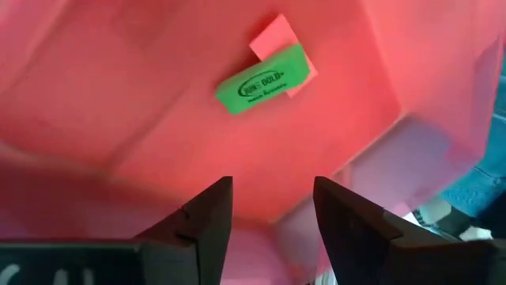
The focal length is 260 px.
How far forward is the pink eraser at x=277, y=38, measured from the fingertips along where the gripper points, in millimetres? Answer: Around 37 millimetres
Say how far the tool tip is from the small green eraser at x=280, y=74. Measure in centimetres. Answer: Around 5.8 centimetres
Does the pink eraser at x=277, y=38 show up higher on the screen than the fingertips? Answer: Yes
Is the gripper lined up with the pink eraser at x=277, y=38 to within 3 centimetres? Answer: No
